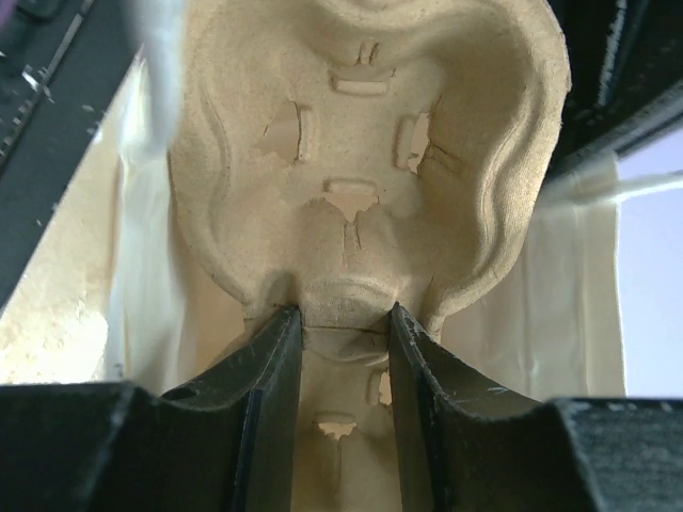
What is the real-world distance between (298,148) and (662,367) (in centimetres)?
64.6

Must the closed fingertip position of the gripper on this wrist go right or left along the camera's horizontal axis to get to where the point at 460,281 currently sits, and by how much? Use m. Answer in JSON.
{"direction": "right", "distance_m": 0.037}

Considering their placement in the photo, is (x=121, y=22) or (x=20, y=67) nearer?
(x=20, y=67)

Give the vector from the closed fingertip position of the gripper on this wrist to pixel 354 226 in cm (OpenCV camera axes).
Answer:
(0.3, -3.1, 0.1)

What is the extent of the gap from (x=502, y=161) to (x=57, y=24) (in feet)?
1.09

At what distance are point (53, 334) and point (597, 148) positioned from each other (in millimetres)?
370

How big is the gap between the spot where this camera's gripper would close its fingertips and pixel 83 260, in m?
0.27

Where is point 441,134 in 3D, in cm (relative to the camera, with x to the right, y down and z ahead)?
(3.1, -4.3, 14.1)

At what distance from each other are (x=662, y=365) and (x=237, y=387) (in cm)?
68.7

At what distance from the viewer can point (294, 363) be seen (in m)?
0.11

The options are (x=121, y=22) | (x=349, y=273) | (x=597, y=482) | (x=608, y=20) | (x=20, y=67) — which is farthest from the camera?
(x=121, y=22)

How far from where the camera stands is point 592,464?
3.0 centimetres

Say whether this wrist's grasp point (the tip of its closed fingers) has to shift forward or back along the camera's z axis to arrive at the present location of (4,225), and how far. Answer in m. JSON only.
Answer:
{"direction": "forward", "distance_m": 0.142}

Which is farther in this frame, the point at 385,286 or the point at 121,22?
the point at 121,22

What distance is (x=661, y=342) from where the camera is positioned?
585mm

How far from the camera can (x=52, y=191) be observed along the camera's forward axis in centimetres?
30.5

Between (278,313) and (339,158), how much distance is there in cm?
6.1

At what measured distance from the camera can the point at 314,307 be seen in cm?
13.7

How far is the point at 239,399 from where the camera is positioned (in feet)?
0.22

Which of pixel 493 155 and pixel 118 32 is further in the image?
pixel 118 32

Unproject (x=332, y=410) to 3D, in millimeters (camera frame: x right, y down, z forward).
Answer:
(-7, 55, 156)

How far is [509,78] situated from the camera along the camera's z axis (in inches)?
4.33

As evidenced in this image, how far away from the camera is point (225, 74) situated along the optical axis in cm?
11.1

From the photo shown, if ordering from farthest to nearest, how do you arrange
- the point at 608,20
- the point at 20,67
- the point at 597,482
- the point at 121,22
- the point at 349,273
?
the point at 121,22
the point at 20,67
the point at 349,273
the point at 608,20
the point at 597,482

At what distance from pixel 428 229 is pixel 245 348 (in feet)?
0.26

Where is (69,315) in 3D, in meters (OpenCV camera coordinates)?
(-0.218, 0.041, 0.323)

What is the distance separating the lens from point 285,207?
15.0 cm
